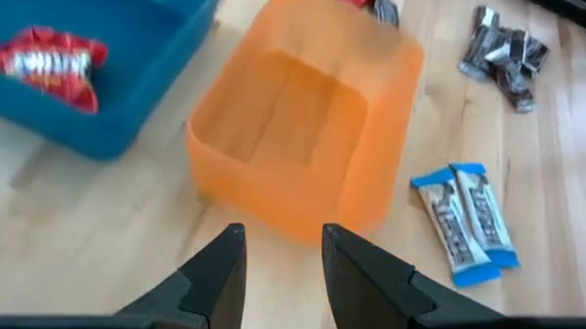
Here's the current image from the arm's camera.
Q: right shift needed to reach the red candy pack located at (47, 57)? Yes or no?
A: No
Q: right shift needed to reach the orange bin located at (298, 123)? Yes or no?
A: Yes
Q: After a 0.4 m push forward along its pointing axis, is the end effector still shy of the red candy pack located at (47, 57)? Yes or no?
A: No
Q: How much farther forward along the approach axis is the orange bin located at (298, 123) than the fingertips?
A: 21.0 cm or so.
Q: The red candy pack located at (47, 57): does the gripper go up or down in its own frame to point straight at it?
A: You'd move up.
